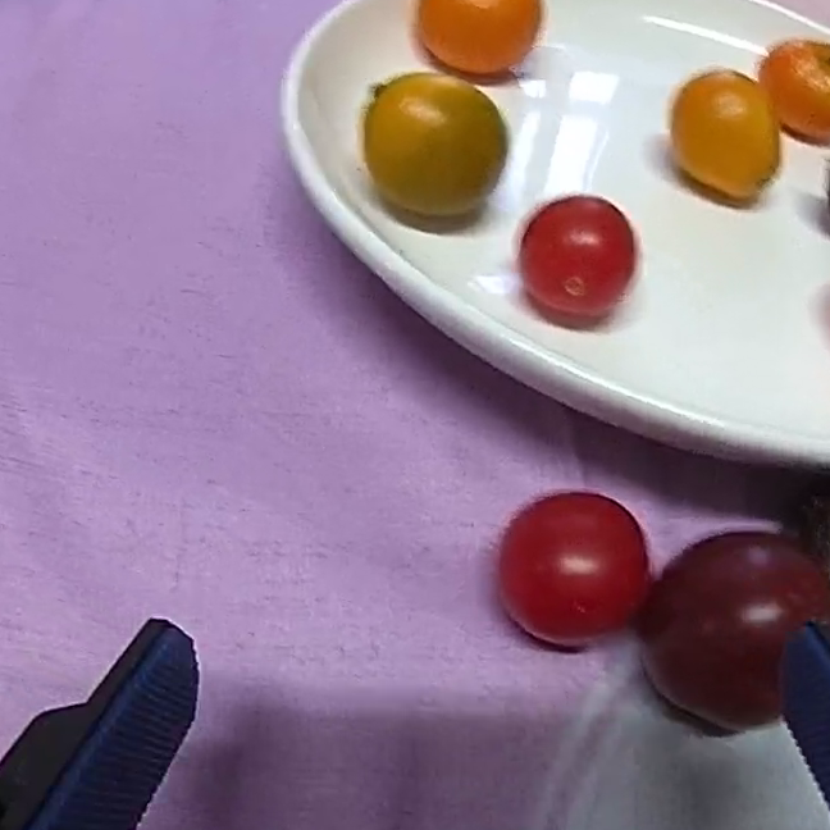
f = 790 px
How much jaw opening does the red tomato require in mm? Format: JSON
Answer: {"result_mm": 29}
Depth reading at the dark red plum in mm? Format: JSON
Answer: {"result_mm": 127}
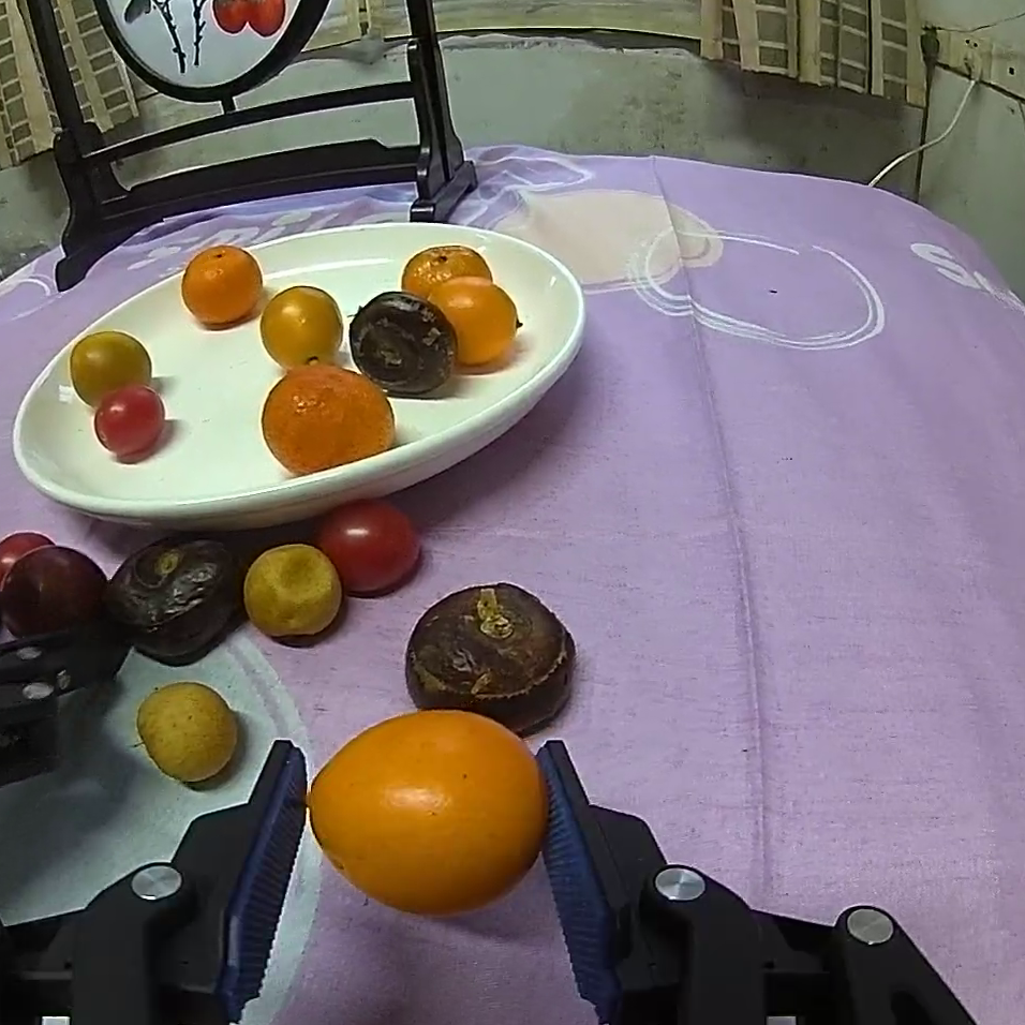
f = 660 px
How much jaw opening does the orange fruit require in mm? Format: JSON
Answer: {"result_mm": 37}
Depth reading at the orange fruit in mm? Format: JSON
Answer: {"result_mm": 97}
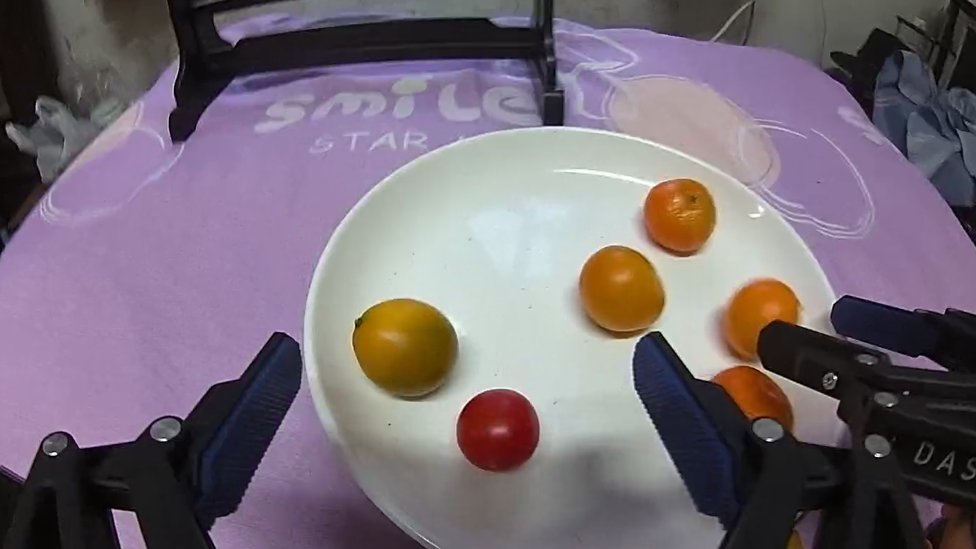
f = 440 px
How much jaw opening does the yellow-orange fruit require in mm? Format: JSON
Answer: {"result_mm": 41}
Depth reading at the yellow-orange fruit in mm? Format: JSON
Answer: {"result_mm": 154}
